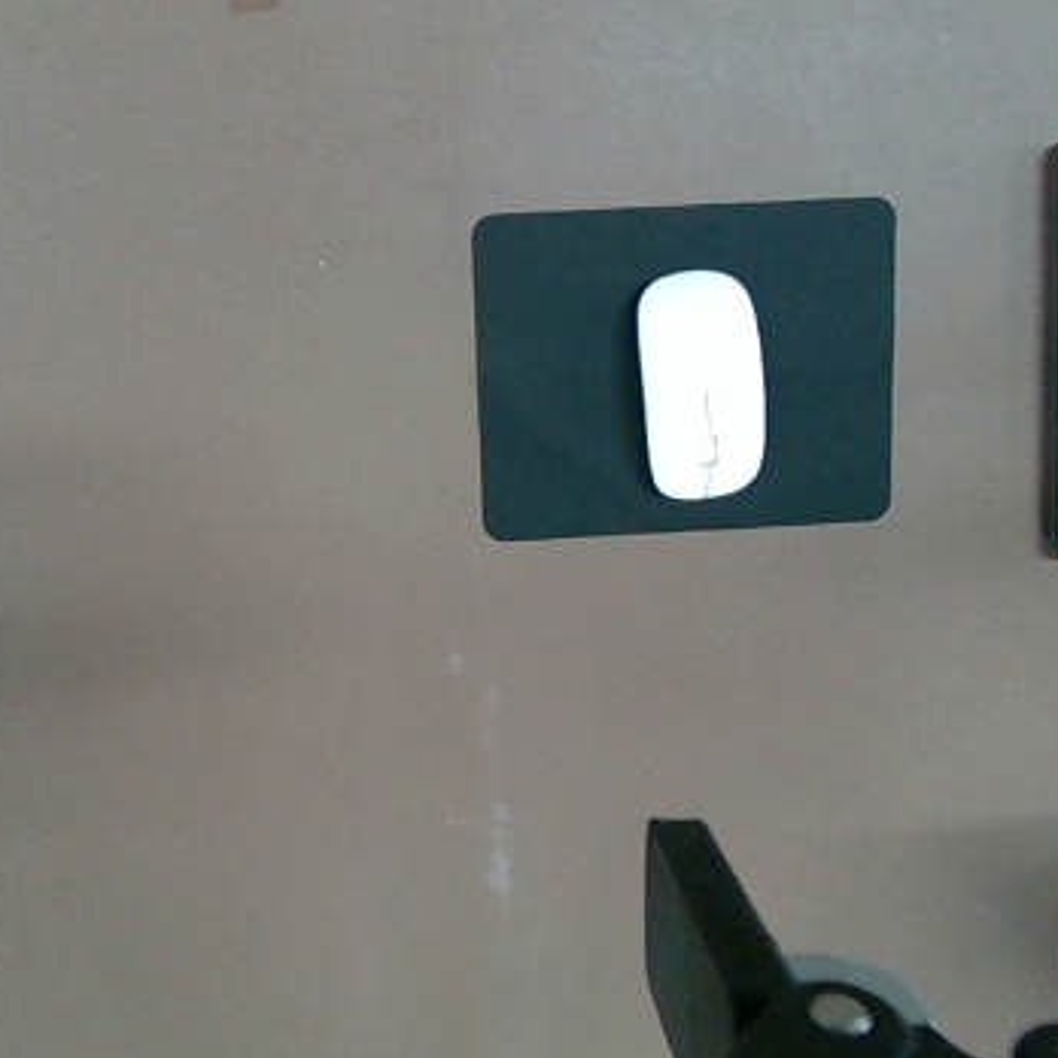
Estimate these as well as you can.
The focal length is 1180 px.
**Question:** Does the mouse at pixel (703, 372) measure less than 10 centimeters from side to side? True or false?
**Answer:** true

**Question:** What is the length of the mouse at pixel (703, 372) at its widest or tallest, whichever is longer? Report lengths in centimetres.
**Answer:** I make the mouse at pixel (703, 372) about 11.2 centimeters.

